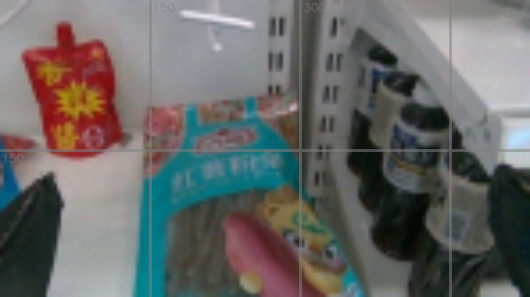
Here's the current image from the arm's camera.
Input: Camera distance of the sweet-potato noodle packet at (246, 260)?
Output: ~44.6 cm
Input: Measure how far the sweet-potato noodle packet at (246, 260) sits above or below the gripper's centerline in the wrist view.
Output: down: 28.7 cm
